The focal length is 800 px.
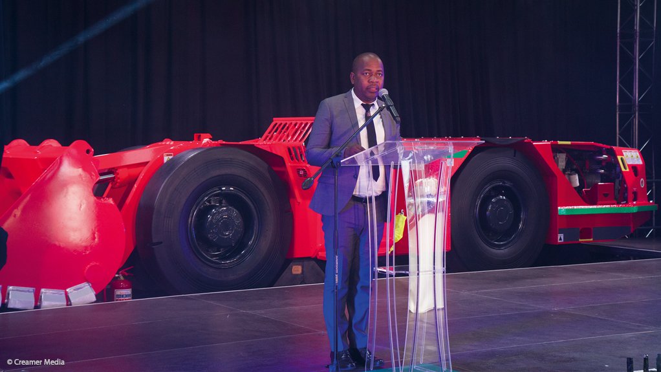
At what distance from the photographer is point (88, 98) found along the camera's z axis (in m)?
7.66

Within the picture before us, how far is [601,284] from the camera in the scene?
22.7 ft

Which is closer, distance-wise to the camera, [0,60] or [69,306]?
[0,60]

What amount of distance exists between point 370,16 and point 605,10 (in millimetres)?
4370

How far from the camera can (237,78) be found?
8.55 metres

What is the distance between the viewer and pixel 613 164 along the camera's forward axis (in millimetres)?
8484

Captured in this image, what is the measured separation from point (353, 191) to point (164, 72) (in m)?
4.64

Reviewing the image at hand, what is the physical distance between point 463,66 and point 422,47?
696mm

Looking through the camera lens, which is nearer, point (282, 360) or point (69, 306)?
point (282, 360)

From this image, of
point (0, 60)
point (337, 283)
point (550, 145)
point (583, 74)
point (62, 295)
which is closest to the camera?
point (0, 60)

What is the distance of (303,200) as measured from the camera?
6758 millimetres

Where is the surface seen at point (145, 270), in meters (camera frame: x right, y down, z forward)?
(-1.46, 0.66, 6.29)

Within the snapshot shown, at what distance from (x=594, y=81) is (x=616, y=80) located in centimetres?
33

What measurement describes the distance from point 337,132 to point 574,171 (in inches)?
200

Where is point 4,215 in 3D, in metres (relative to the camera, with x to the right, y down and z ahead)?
(-2.23, 0.20, 5.46)

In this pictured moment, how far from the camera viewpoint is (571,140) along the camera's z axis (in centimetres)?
1156

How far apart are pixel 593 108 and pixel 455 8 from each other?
9.80 feet

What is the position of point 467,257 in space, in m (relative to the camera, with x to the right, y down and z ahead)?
(1.29, 0.67, 7.53)

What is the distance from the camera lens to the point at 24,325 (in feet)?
16.8

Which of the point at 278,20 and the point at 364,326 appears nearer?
the point at 364,326

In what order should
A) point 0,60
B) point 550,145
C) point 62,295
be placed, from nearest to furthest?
point 0,60 < point 62,295 < point 550,145

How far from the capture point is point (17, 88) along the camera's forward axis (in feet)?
23.7

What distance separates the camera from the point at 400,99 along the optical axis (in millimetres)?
9938
